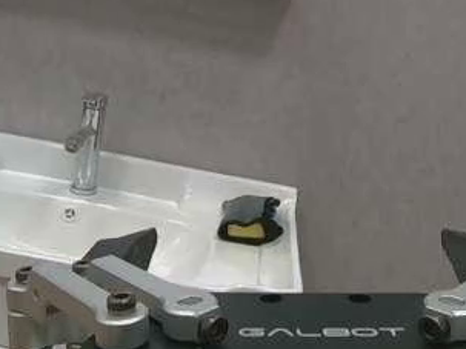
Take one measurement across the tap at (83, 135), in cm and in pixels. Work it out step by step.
Physical size ≈ 19.3 cm
Opposite edges: (77, 194), (89, 93)
Size in the image = √((89 - 77)² + (194 - 93)²) = 102 px
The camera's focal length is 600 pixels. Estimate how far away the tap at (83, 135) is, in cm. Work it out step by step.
Distance from the camera = focal length · physical size / size in the image = 600 · 19.3 / 102 = 113.5 cm
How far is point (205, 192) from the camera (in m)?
1.160
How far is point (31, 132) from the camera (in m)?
1.190
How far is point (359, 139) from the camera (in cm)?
118.3
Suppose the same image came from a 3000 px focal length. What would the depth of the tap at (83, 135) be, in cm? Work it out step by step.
Distance from the camera = focal length · physical size / size in the image = 3000 · 19.3 / 102 = 567.6 cm
